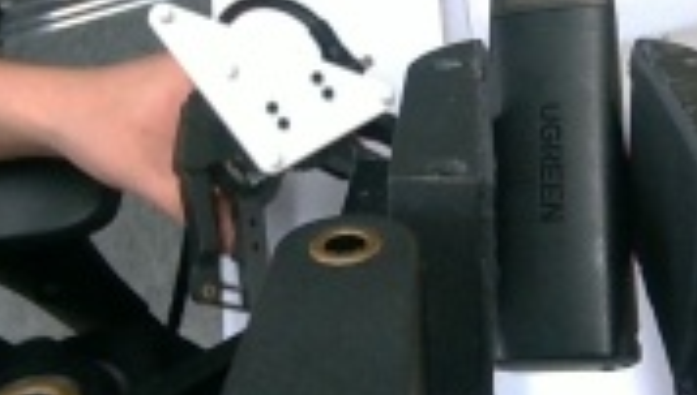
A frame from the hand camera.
Operator: Tell me the distance between the point at (326, 369) and the black stick @ (561, 150). [centimeters] Number only.
Robot: 4.5
Operator: Along the viewing direction, how far away is the point at (366, 256) in centimeters? Number only.
Robot: 7.6
Operator: At what distance from the camera does the point at (229, 162) appear in centimeters? Number only.
Robot: 36.6
Operator: Camera distance of the black stick @ (561, 150) in centimeters? Number only.
Robot: 9.5
Operator: Depth reading at the point at (326, 369) in centimeters? Number only.
Robot: 6.3
Operator: Taking depth into account, what's the distance between the point at (229, 162) and the point at (232, 84) in centimeters? Number only.
Robot: 5.7
Operator: How far back from the lens is the point at (338, 131) in centimeters? Number only.
Robot: 32.9
Operator: Guess how far the point at (217, 131) is from the lens. [centimeters] Number only.
Robot: 36.3
